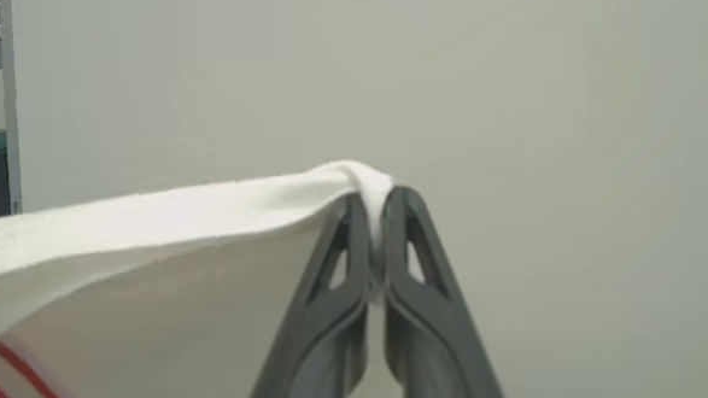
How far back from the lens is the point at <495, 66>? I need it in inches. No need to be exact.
approximately 24 in
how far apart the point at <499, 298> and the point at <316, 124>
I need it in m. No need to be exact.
approximately 0.27 m
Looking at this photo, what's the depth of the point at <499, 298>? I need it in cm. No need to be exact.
approximately 65 cm
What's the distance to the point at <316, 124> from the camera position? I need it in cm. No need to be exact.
approximately 68 cm
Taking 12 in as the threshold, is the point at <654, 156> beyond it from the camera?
yes
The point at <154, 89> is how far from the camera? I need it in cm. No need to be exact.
approximately 74 cm
